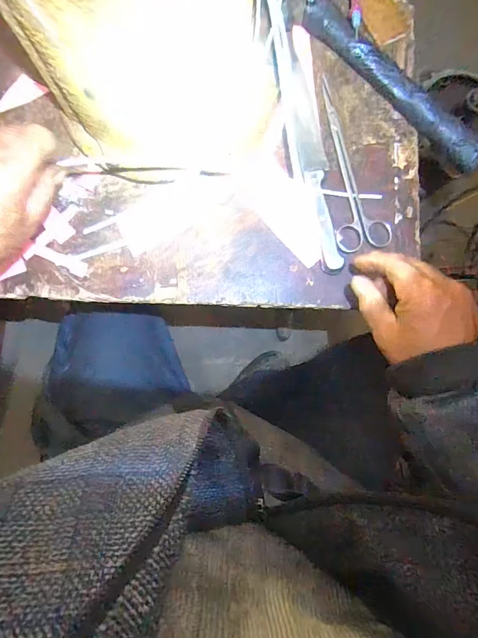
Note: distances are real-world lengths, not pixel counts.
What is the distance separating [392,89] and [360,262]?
230mm

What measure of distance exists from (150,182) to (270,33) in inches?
8.16

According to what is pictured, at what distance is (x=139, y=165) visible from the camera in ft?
1.354

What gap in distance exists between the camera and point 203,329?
1028 millimetres

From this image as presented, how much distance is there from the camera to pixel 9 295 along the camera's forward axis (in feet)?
1.335

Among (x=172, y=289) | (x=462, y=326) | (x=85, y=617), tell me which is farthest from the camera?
(x=172, y=289)

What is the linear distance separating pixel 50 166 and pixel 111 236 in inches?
4.25

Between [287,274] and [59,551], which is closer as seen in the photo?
[59,551]

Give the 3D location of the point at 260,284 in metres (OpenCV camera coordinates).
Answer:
(0.024, -0.039, 0.421)

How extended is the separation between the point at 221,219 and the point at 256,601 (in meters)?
0.349

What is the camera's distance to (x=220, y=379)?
1.021m

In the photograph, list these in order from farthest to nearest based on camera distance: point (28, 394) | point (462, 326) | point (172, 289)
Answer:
point (28, 394) → point (172, 289) → point (462, 326)

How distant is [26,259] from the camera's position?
1.334 feet

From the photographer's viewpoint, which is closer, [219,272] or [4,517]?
[4,517]

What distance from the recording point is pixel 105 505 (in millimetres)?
148

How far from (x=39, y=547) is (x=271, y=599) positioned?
0.445 ft

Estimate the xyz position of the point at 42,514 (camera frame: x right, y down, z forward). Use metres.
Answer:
(-0.077, 0.077, 0.148)

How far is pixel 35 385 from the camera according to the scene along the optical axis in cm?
103.7

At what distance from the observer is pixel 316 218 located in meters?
0.420

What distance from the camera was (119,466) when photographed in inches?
6.33

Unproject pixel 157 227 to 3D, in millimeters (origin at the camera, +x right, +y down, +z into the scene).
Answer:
(-91, -102, 421)

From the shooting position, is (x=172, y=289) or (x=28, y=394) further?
(x=28, y=394)

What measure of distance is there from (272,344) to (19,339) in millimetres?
677
